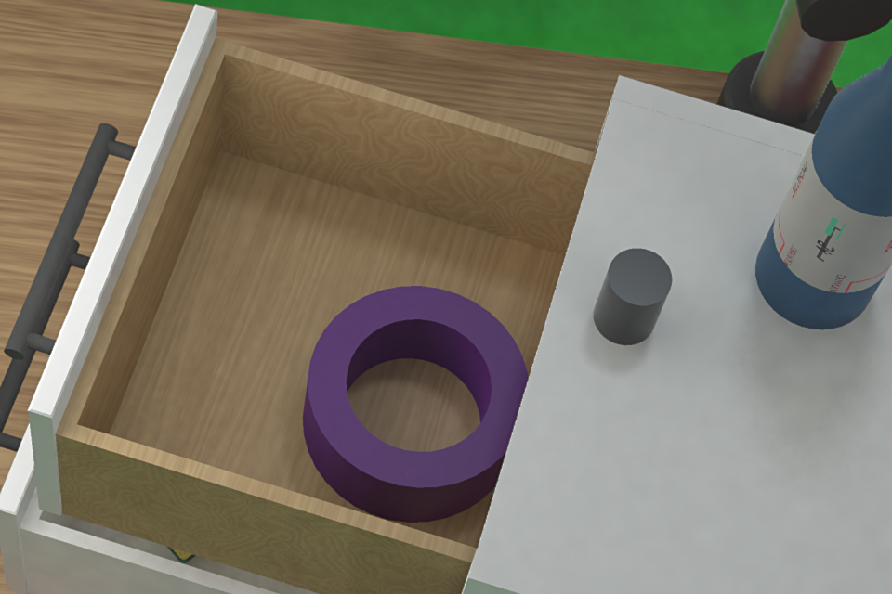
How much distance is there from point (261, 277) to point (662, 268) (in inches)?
10.74

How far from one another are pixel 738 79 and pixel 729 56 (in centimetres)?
105.6

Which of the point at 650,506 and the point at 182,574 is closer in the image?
the point at 650,506

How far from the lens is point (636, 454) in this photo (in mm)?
1130

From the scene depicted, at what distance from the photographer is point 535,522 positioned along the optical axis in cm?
110.8

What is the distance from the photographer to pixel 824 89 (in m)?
1.526

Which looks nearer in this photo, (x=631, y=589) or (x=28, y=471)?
(x=631, y=589)

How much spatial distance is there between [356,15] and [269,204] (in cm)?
126.3

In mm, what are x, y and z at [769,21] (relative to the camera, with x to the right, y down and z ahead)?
(357, -304, 2624)

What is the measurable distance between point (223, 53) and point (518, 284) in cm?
21.1

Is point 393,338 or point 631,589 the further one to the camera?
point 393,338

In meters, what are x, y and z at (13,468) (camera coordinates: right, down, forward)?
(-0.229, 0.091, 1.263)

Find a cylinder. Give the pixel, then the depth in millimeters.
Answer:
[632,296], 1120 millimeters

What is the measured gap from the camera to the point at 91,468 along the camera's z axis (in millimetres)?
1171

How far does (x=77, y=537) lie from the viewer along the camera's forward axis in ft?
4.181

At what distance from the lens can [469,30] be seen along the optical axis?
8.450ft

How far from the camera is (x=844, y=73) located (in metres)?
2.603

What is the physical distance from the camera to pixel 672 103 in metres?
1.222
